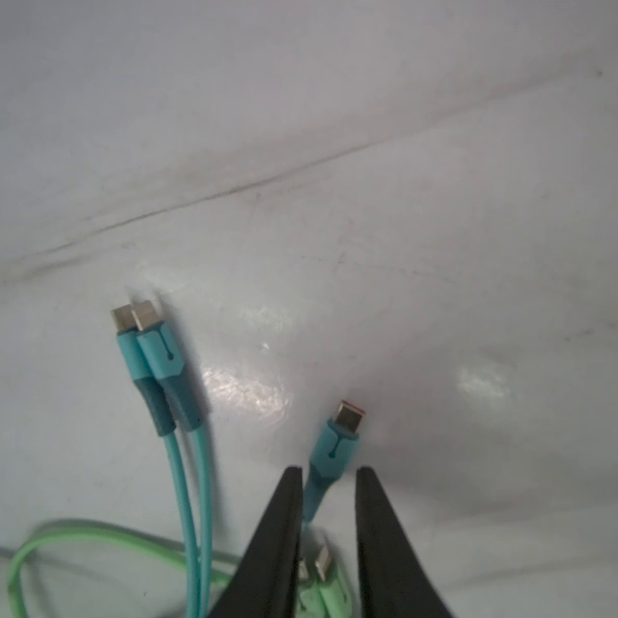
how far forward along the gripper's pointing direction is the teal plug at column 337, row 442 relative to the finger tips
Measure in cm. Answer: 1.1
